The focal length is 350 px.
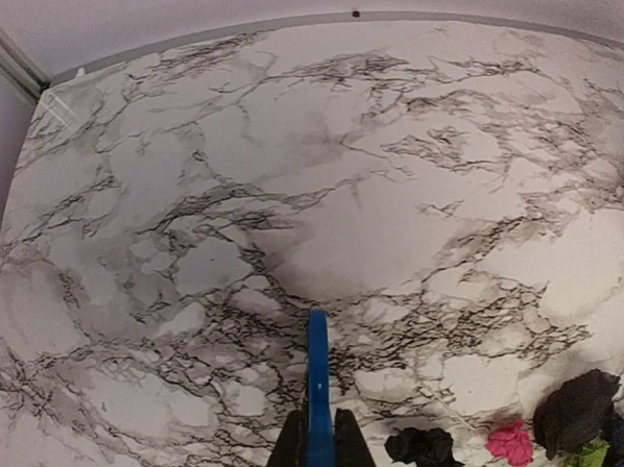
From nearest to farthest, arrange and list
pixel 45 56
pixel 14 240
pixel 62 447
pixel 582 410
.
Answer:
pixel 582 410
pixel 62 447
pixel 14 240
pixel 45 56

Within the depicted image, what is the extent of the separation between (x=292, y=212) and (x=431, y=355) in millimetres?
139

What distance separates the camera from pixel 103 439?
0.21 meters

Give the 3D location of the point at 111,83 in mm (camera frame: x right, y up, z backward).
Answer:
(-222, 166, -322)

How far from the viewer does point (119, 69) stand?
1.078 ft

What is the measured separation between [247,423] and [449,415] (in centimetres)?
13.4

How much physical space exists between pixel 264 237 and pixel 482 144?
0.615 ft

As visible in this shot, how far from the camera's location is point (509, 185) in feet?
0.80

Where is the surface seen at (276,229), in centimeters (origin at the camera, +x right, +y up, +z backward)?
(-2.6, 0.3, -25.0)

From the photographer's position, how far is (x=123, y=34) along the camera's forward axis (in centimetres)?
33.9

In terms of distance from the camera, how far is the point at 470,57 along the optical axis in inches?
11.33

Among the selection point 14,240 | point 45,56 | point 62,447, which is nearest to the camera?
point 62,447

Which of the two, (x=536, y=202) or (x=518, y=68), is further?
(x=518, y=68)

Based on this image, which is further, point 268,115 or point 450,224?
point 268,115

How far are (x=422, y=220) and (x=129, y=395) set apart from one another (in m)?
0.25

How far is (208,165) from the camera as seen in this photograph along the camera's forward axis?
0.27 meters

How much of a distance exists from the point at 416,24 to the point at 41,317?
1.501ft

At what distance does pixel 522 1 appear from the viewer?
0.30 meters

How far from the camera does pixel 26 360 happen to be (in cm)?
23.5

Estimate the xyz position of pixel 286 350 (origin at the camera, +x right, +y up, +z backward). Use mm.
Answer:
(-17, -77, -223)

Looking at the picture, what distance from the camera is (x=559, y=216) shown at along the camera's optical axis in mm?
232

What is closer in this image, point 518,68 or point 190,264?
point 190,264

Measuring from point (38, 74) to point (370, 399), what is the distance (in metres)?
0.55
